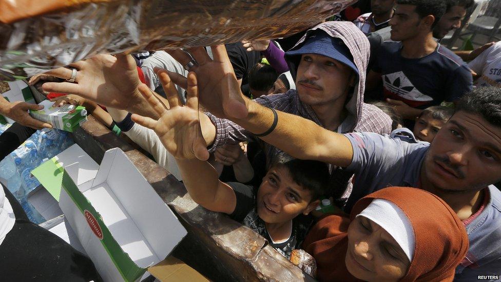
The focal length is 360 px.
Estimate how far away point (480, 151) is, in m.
0.82
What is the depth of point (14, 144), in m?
1.17
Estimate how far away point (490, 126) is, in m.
0.81
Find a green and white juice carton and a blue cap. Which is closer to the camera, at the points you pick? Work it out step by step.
Green and white juice carton: pixel (61, 115), depth: about 115.2 cm
Blue cap: pixel (325, 49), depth: about 97.6 cm
Depths: 97.6 < 115.2
Answer: blue cap
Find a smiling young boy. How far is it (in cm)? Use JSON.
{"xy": [239, 198], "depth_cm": 93.2}
